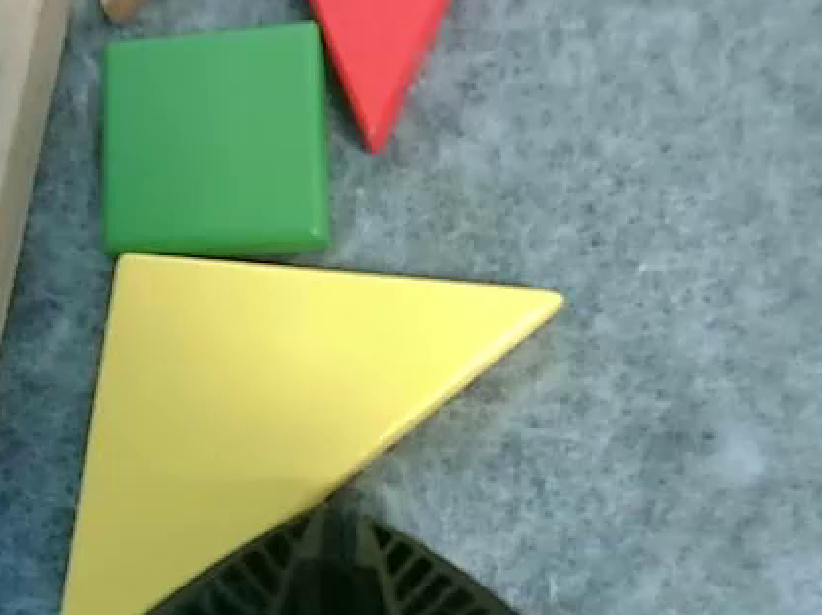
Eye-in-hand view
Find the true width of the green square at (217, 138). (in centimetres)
About 3.6 centimetres.
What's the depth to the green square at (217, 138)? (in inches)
About 5.5 inches.
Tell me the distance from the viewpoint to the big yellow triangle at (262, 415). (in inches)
About 5.1 inches.
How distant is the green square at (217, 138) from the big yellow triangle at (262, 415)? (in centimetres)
About 4.5 centimetres.
